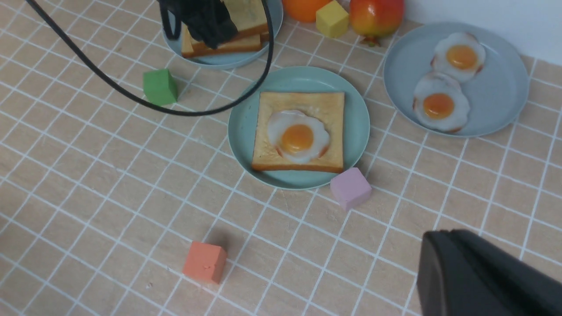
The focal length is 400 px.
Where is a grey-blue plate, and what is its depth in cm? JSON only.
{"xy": [496, 90], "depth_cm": 53.7}
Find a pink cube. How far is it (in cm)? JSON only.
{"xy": [350, 187], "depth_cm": 46.2}
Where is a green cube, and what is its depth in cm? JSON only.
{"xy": [159, 84], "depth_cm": 54.9}
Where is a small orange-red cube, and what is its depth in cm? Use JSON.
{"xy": [203, 267], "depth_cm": 43.5}
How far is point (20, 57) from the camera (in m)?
0.640
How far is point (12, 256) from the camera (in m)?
0.495
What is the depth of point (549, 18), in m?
0.500
